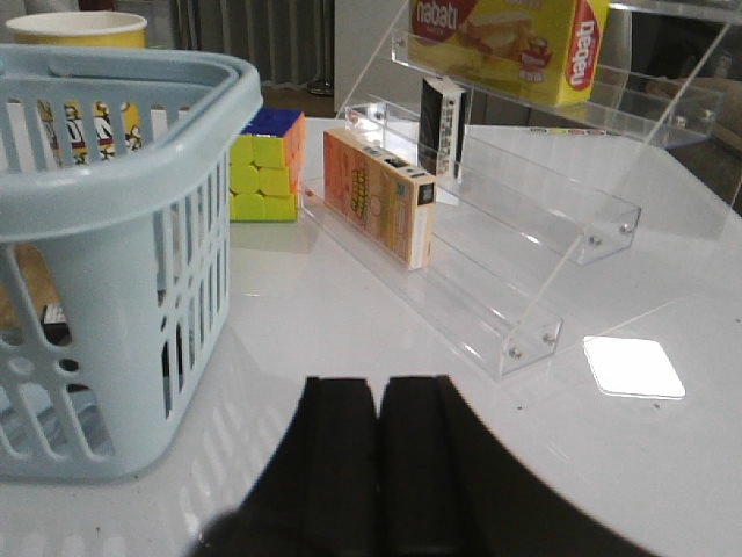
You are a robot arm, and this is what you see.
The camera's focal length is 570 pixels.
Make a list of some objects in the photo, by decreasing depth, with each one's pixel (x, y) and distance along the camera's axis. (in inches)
- Rubik's cube: [267, 157]; 20.9 in
- yellow cup: [111, 29]; 19.6 in
- orange small box: [390, 199]; 19.1 in
- yellow nabati wafer box: [546, 52]; 16.7 in
- light blue plastic basket: [114, 274]; 8.9 in

